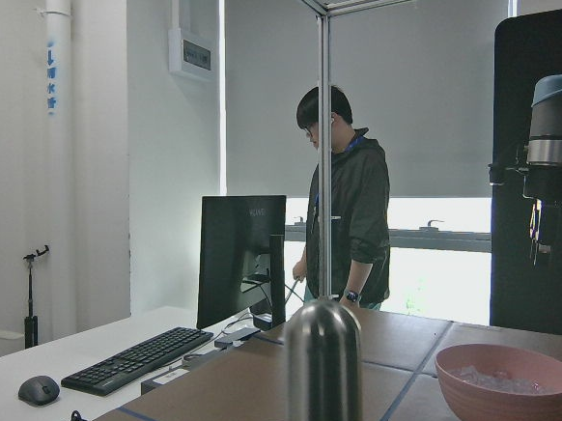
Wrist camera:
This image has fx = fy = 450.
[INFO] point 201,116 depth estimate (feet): 9.3
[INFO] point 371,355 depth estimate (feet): 3.2
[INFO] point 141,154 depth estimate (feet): 7.8
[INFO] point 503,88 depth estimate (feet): 6.5
